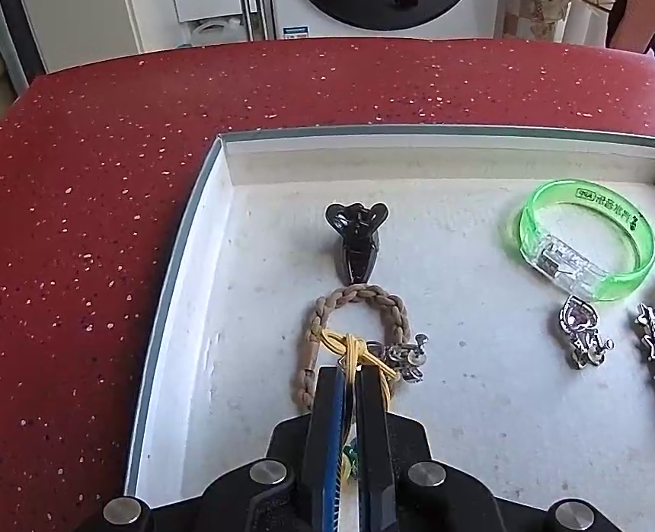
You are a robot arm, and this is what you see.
Out of the spot at pixel column 109, row 263 and the spot at pixel column 295, row 320, which is closer in? Reply in plain English.
That would be the spot at pixel column 295, row 320.

Out of the spot at pixel column 356, row 32 and the spot at pixel column 355, row 155, which is closer in? Reply in plain English.
That would be the spot at pixel column 355, row 155.

Out of the spot at pixel column 638, row 272 and the spot at pixel column 317, row 190, which is closer in? Reply in plain English.
That would be the spot at pixel column 638, row 272.

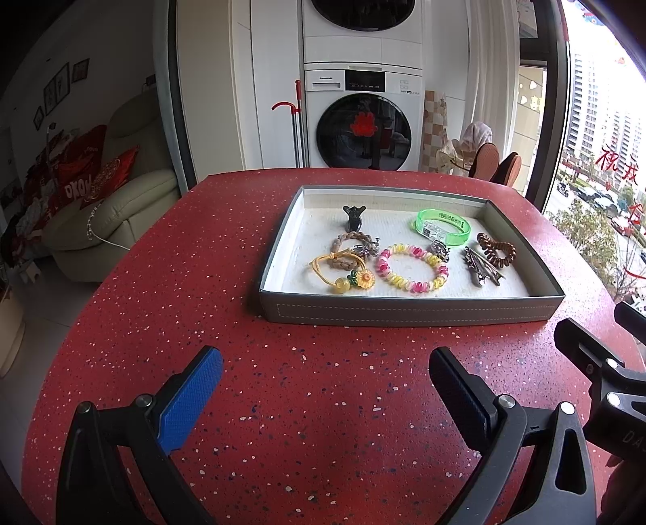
Out of the spot at pixel column 173, row 261 and the spot at pixel column 244, row 200, which is closer in? Reply in plain English.
That would be the spot at pixel column 173, row 261.

Out of the spot at pixel column 514, row 355 and the spot at pixel column 324, row 182, which is closer in? Reply in plain English.
That would be the spot at pixel column 514, row 355.

Out of the spot at pixel column 135, row 343 and the spot at pixel column 232, row 260, which is closer in? Reply in plain English.
That would be the spot at pixel column 135, row 343.

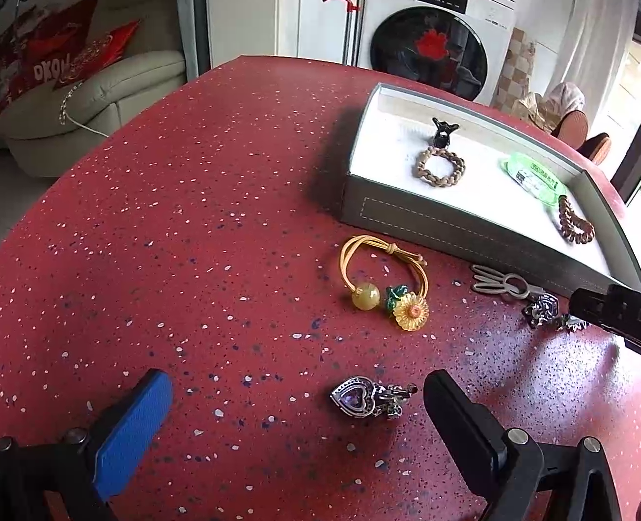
Out of the spot at pixel column 293, row 178 and the spot at pixel column 401, row 346, which is closer in? Reply in plain English.
That would be the spot at pixel column 401, row 346.

Out of the spot at pixel column 477, row 412 and the spot at pixel column 414, row 112, which is closer in? Reply in plain English.
That would be the spot at pixel column 477, row 412.

Out of the spot at pixel column 221, row 235 and the spot at pixel column 418, row 124, which is closer in? Reply in plain English.
That would be the spot at pixel column 221, row 235.

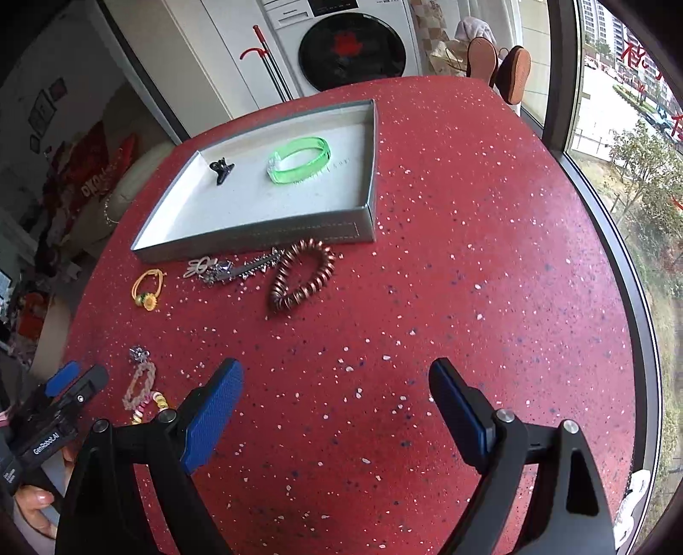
Out of the spot at pixel column 278, row 210 and the spot at pixel column 270, row 352, which is closer in? Reply in plain English.
That would be the spot at pixel column 270, row 352.

Out of the spot at pixel column 465, row 85 and the spot at pixel column 366, row 208, which is closer in? Reply in plain English.
That would be the spot at pixel column 366, row 208.

Out of the spot at pixel column 284, row 364 and the spot at pixel column 175, row 138, which is closer in? Reply in plain English.
That would be the spot at pixel column 284, row 364.

